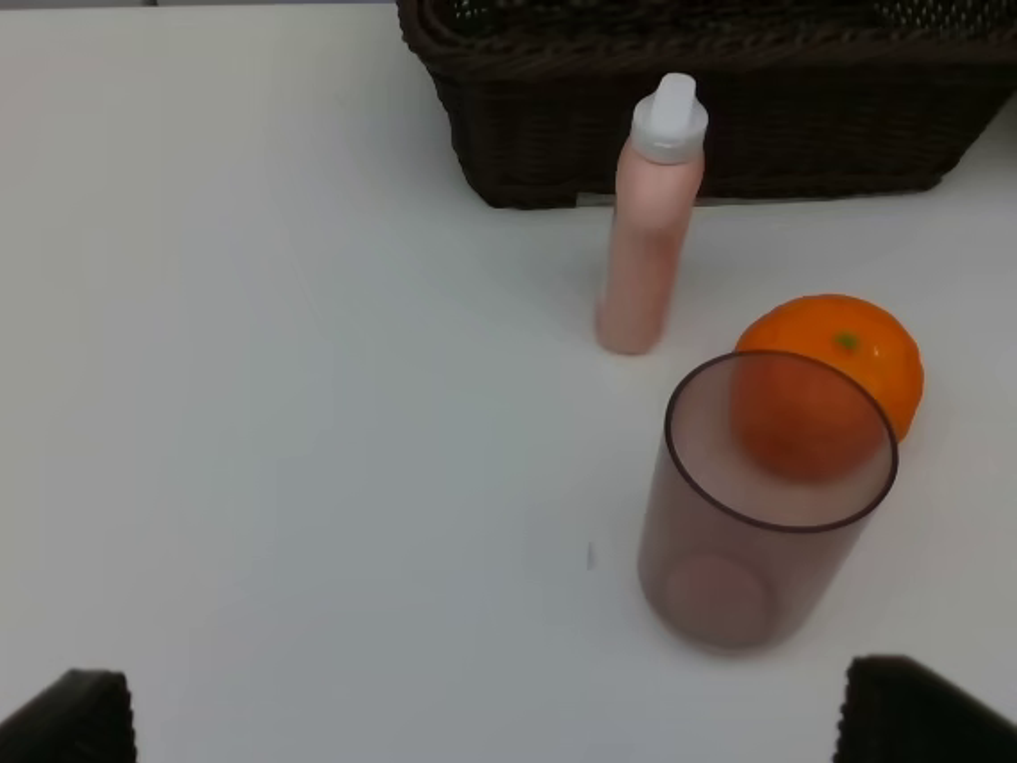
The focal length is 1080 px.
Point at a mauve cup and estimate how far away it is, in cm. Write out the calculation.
Location: (777, 464)
Opposite edges: (666, 620), (829, 367)
Size in the image = sqrt((829 - 666)**2 + (620 - 367)**2) = 301 px
Actual size ~ 10.7 cm
Distance from the camera = focal length * actual size / size in the image = 1080 * 10.7 / 301 = 38.4 cm
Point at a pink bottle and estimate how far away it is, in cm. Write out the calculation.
Location: (662, 155)
Opposite edges: (615, 206), (687, 221)
Size in the image = sqrt((687 - 615)**2 + (221 - 206)**2) = 74 px
Actual size ~ 2.9 cm
Distance from the camera = focal length * actual size / size in the image = 1080 * 2.9 / 74 = 42.3 cm
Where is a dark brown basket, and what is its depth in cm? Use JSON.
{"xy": [828, 98], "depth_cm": 47.8}
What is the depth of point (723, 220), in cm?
53.7
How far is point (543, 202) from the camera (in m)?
0.537
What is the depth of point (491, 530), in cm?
43.4
